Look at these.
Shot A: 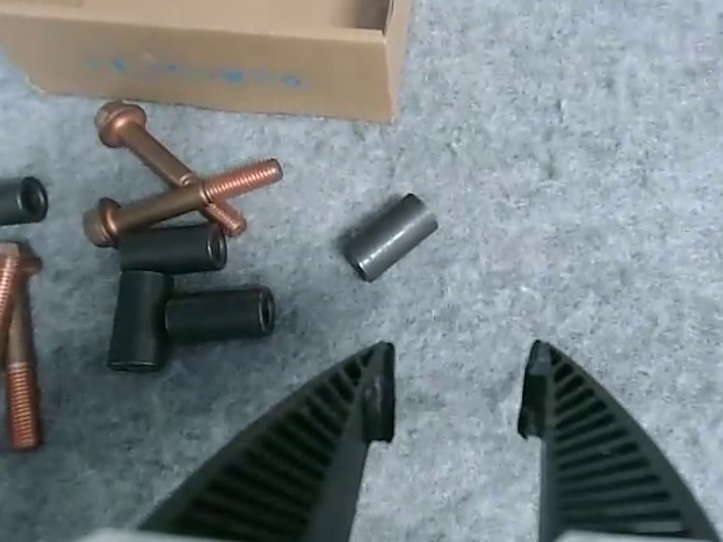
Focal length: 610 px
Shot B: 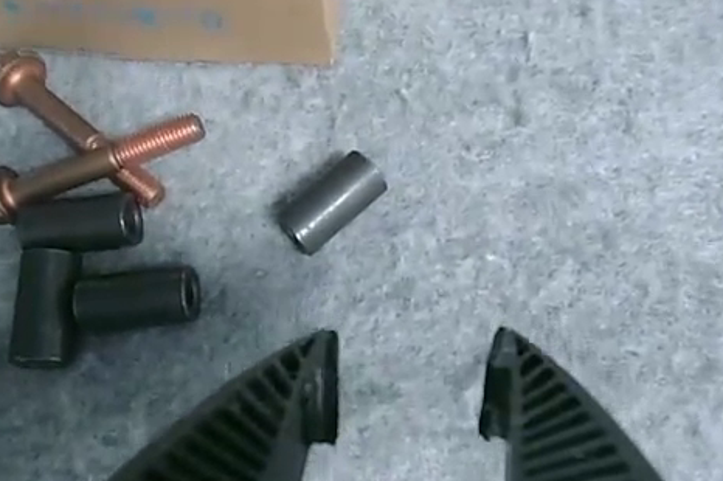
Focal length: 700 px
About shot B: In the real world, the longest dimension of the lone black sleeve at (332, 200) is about 4cm.
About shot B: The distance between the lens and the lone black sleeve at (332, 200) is 22cm.
